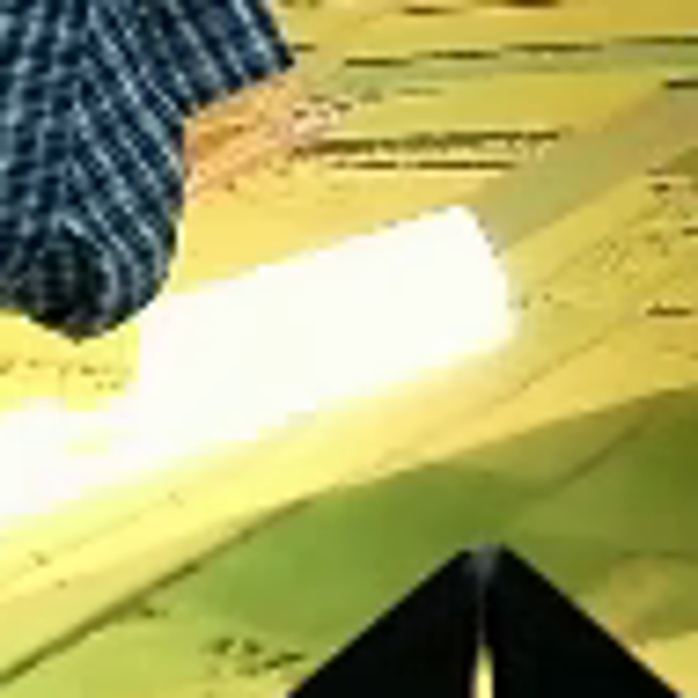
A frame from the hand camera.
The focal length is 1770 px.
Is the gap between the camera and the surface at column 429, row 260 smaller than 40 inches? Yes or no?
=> yes
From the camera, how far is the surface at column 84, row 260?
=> 21.8 inches
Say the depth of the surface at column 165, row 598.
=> 20.9 inches
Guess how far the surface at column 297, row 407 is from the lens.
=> 22.5 inches
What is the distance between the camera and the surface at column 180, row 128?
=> 23.0 inches
